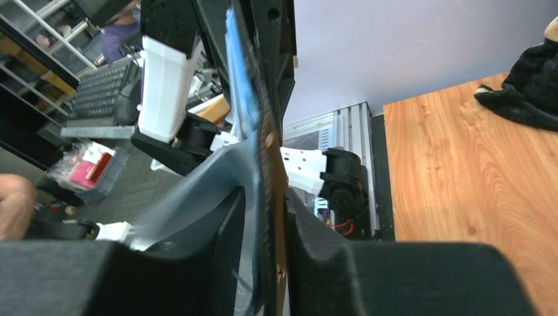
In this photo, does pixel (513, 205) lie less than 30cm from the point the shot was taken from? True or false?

False.

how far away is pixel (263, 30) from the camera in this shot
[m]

0.177m.

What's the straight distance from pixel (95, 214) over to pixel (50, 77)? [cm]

209.7cm.

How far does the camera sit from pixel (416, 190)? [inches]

20.8in.

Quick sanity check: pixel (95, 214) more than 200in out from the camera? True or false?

False.

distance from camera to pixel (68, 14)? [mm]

3544mm.

